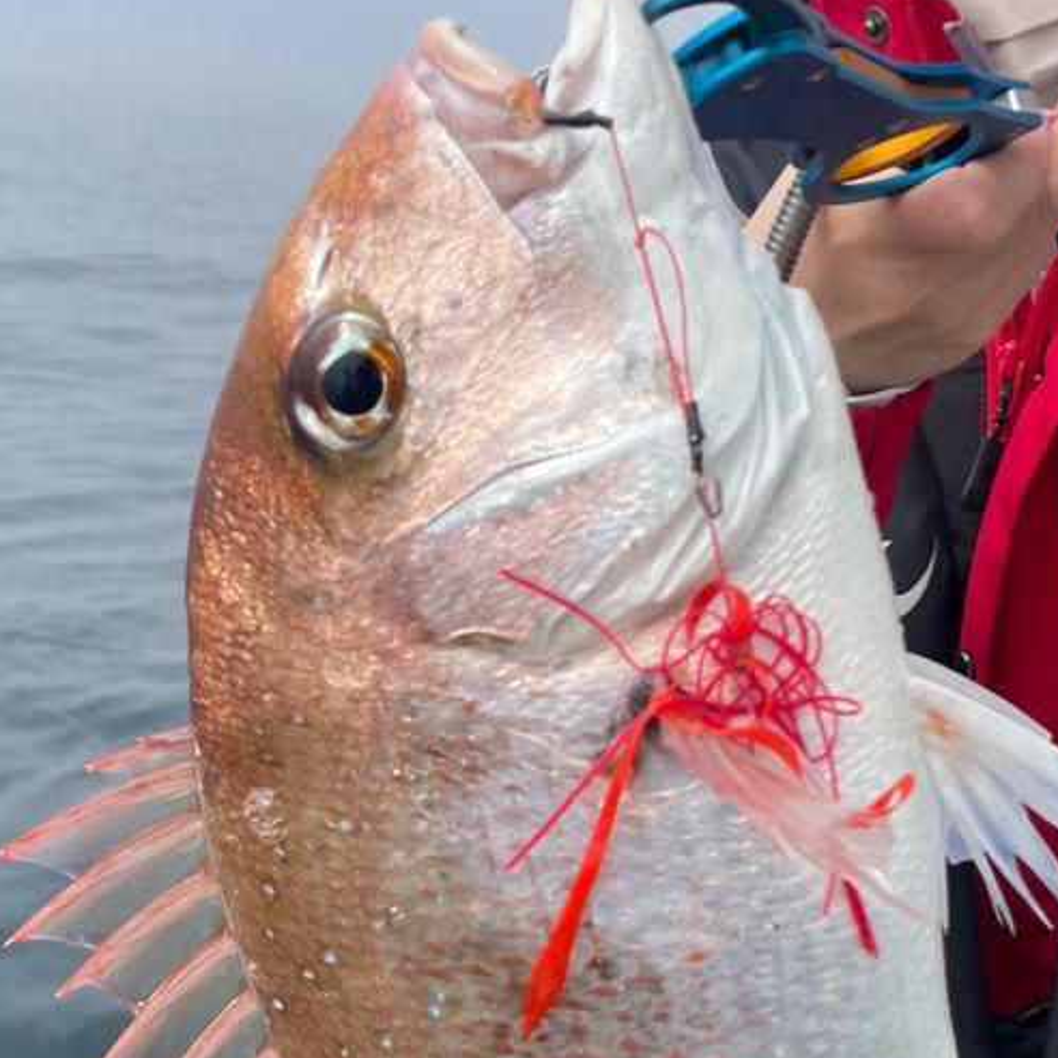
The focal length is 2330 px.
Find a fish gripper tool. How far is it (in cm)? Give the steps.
Position in the image: (831, 99)
Endpoints: (646, 16), (985, 153)
Size in pixels = √((985 − 646)² + (153 − 16)²) = 366 px
Physical size ≈ 11.7 cm
Depth = focal length × physical size / size in pixels = 2330 × 11.7 / 366 = 74.5 cm
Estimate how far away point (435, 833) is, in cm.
73.2
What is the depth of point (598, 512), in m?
0.706
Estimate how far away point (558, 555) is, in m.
0.710
